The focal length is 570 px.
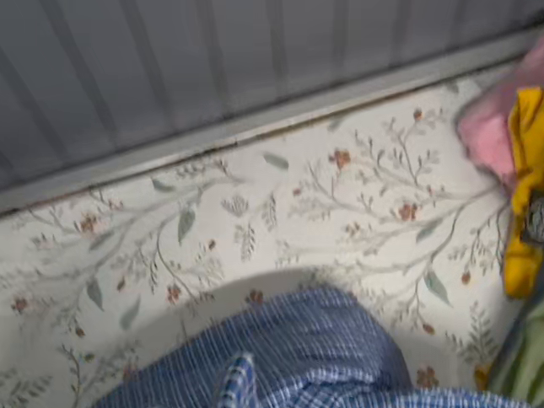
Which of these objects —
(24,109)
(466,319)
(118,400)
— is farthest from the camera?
(24,109)

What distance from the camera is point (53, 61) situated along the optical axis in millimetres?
461

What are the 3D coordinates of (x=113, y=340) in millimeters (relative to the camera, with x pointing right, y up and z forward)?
(-135, -109, 458)

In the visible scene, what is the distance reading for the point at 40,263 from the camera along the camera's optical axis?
19.55 inches

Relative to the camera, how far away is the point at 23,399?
0.439 m

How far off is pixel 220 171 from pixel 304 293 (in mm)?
158

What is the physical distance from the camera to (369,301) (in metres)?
0.462

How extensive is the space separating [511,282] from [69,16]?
0.387 meters

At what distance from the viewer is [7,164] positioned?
541 millimetres

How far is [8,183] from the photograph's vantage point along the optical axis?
56.5cm

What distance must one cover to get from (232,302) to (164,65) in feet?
0.667

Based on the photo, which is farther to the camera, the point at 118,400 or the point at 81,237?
the point at 81,237

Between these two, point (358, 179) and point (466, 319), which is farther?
point (358, 179)

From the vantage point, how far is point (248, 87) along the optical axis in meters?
0.556

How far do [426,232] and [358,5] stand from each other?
0.626 feet

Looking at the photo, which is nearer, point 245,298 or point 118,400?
point 118,400

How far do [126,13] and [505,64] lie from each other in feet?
1.131

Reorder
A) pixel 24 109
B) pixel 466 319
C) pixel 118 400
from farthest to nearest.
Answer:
pixel 24 109 → pixel 466 319 → pixel 118 400

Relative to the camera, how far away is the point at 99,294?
0.479 metres

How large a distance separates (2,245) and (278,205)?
0.261 metres

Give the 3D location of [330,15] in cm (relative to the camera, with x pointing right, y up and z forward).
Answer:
(4.6, 15.0, 51.7)

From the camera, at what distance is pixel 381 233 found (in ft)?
1.603

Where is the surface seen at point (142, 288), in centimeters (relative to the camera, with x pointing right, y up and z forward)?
(-11.4, -7.0, 48.0)
